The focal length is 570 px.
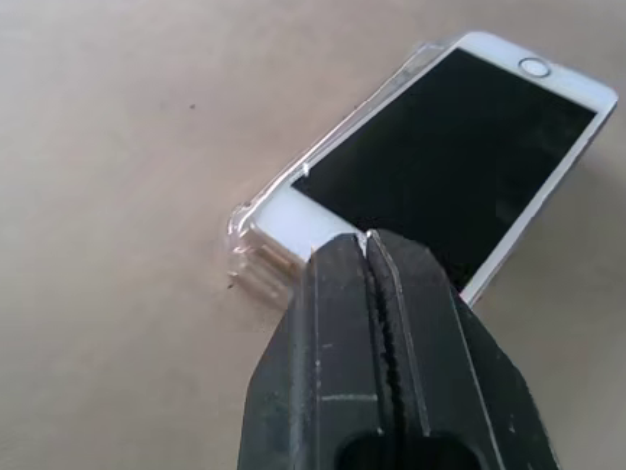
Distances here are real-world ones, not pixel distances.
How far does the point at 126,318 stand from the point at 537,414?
0.281 ft

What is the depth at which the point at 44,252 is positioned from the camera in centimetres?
12.6

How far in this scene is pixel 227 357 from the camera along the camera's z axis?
4.70 inches

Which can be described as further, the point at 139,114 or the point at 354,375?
the point at 139,114

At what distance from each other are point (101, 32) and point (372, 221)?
0.11 meters

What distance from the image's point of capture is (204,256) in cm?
13.3

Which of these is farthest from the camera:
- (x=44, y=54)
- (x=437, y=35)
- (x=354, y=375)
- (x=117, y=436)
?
(x=437, y=35)

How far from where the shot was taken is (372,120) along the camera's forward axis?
0.516 ft

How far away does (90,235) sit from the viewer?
0.426 feet

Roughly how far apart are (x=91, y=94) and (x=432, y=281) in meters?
0.12

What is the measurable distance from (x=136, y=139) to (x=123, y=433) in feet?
0.26

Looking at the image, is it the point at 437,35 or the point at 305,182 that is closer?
the point at 305,182

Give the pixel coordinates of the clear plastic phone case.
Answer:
[265,240]

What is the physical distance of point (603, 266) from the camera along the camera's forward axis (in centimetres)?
15.8

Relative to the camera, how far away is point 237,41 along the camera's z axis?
0.18 metres

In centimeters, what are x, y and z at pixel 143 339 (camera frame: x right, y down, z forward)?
(-3.5, 2.1, 11.7)

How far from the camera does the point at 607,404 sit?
5.16 inches

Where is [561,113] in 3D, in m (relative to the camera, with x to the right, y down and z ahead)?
(0.075, -0.037, 0.170)
